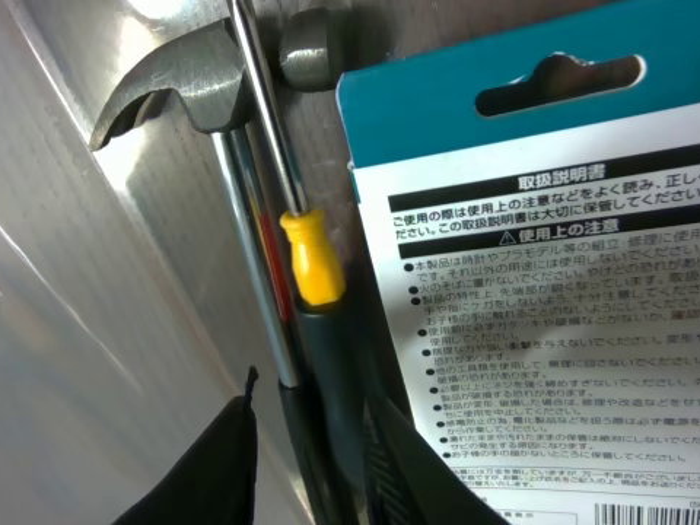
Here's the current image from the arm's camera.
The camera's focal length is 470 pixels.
Not the pixel distance, the real one: how far is the surface at (63,180) from the surface at (159,166)?
Around 3.7 cm, point to point.
Length of the straight line joining the surface at (597,395) and the surface at (226,311)?
The distance is about 10.7 cm.
the surface at (226,311) or the surface at (597,473) nearer to camera
The surface at (597,473).
Are the camera and the surface at (159,166) separated by more than 20 cm? True or false?
false
